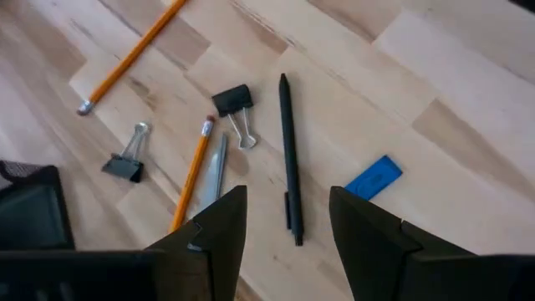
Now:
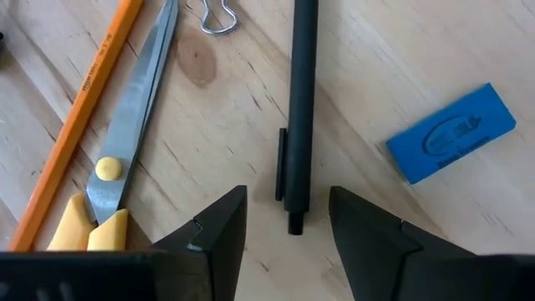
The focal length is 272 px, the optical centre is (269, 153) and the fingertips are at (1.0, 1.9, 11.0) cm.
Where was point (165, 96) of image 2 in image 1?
[225, 182]
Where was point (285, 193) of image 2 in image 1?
[291, 224]
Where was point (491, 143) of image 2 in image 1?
[391, 185]
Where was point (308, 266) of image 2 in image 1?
[308, 263]
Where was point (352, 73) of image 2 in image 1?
[317, 160]
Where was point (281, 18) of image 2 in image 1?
[278, 137]
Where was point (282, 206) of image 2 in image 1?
[291, 231]
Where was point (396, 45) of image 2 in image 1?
[337, 142]
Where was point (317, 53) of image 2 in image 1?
[297, 151]
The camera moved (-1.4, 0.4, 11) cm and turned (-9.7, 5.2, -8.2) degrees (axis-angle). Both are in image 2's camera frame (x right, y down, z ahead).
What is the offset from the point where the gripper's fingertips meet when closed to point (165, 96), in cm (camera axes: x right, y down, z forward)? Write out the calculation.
Same point in image 1: (225, 182)
Lens distortion: small
Corrected for the turn = (225, 182) rotated by (9.7, -5.2, 8.2) degrees = (199, 128)
Shift in x = 199 - 165 = 34 px
Pixels from centre = 199 - 269 = -70 px
Depth = (focal length * move right - pixels from centre * move ahead) / shift = (272 * (-1.4) - (-70) * 11) / 34 = (-380.8 - (-770)) / 34 = 389.2 / 34 = 11.4 cm
Right of the camera = (x - centre x) * depth / focal length = (165 - 269) * 11.4 / 272 = -4.4 cm
Down from the camera = (y - centre y) * depth / focal length = (96 - 153) * 11.4 / 272 = -2.4 cm
From the fingertips = (right, down, depth) - fingertips = (-4.4, -2.4, 11.4) - (1.0, 1.9, 11.0) = (-5.4, -4.3, 0.4) cm
If I closed now, would that point be between the fingertips? no
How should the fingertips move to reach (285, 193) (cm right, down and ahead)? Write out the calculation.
Same point in image 1: (291, 224)
Lens distortion: small
Corrected for the turn = (291, 224) rotated by (9.7, -5.2, 8.2) degrees = (259, 177)
Shift in x = 259 - 285 = -26 px
Pixels from centre = 259 - 269 = -10 px
Depth = (focal length * move right - pixels from centre * move ahead) / shift = (272 * (-1.4) - (-10) * 11) / (-26) = (-380.8 - (-110)) / (-26) = -270.8 / (-26) = 10.4 cm
Right of the camera = (x - centre x) * depth / focal length = (285 - 269) * 10.4 / 272 = 0.6 cm
Down from the camera = (y - centre y) * depth / focal length = (193 - 153) * 10.4 / 272 = 1.5 cm
From the fingertips = (right, down, depth) - fingertips = (0.6, 1.5, 10.4) - (1.0, 1.9, 11.0) = (-0.4, -0.4, -0.6) cm
If I closed now, would that point be between the fingertips? yes
